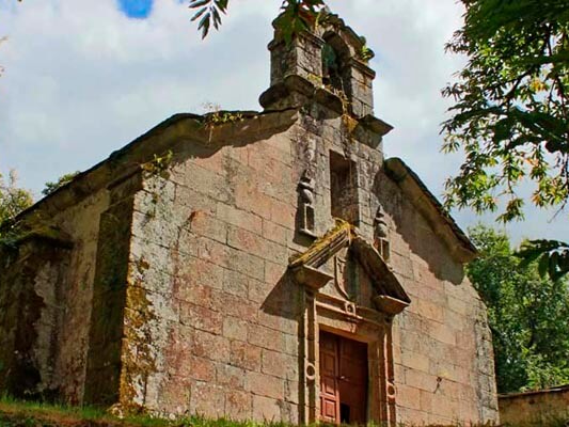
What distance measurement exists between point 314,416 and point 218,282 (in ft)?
7.58

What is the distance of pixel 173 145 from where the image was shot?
11.5 m

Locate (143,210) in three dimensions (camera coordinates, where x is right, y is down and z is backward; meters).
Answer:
(-1.83, -0.03, -10.80)

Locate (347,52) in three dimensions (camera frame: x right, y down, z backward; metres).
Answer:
(1.12, -2.86, -14.95)

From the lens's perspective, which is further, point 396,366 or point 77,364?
point 396,366

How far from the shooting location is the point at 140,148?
455 inches

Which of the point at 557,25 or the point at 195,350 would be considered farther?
the point at 195,350

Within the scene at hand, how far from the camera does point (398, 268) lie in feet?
46.1

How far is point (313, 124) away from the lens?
1364 centimetres

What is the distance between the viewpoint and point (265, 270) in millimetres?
11945

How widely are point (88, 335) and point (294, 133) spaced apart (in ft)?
15.2

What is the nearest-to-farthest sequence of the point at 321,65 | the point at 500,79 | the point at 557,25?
the point at 557,25, the point at 500,79, the point at 321,65

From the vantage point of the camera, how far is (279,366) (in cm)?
1152

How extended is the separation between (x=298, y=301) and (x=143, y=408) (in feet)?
10.4

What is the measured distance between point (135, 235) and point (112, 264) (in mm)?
472

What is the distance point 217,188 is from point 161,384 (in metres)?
3.00

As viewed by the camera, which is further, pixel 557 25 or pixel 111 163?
pixel 111 163

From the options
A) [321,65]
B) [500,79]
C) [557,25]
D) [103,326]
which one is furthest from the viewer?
[321,65]

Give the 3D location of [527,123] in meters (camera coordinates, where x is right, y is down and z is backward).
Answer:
(1.39, -0.51, -4.83)

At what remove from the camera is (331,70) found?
15012 millimetres

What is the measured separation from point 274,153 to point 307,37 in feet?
7.93

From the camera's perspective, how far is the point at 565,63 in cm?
535

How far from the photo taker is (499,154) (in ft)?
41.8
